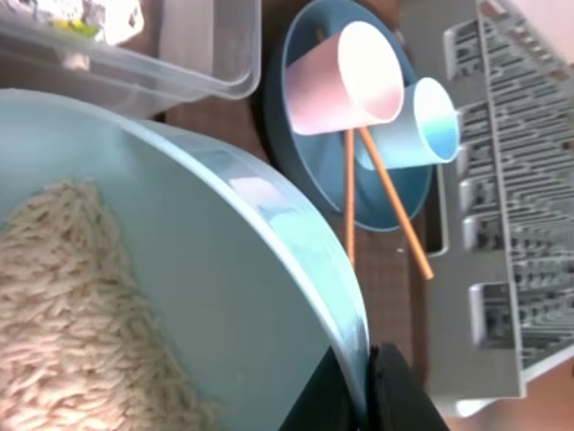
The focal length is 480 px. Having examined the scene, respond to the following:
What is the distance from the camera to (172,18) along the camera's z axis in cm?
30.9

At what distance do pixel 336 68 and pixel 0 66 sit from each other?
0.185 m

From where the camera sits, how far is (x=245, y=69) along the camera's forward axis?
0.250 m

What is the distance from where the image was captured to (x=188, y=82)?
229mm

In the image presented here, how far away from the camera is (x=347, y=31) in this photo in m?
0.326

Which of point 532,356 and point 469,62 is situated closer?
point 469,62

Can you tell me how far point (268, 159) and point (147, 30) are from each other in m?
0.123

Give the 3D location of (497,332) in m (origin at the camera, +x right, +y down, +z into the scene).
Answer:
(0.208, 0.116, 0.448)

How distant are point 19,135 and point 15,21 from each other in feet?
0.287

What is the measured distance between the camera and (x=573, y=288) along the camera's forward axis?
774 mm

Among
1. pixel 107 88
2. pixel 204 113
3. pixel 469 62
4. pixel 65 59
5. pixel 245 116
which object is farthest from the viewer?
pixel 469 62

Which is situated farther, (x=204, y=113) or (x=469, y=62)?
(x=469, y=62)

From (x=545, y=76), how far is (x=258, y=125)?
58.7cm

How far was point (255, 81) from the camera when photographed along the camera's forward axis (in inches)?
9.86

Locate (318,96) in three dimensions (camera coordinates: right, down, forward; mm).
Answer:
(23, -86, 339)

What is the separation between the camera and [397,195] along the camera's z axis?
1.437 ft

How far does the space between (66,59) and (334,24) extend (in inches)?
10.15

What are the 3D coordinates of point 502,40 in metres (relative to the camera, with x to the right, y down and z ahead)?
(0.299, -0.243, 0.613)

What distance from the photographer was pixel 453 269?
481mm

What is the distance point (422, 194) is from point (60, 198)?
14.04 inches

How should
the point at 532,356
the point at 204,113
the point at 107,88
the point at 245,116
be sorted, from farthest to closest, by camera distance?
the point at 532,356, the point at 245,116, the point at 204,113, the point at 107,88

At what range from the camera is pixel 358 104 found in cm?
32.4

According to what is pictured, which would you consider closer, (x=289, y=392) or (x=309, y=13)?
(x=289, y=392)
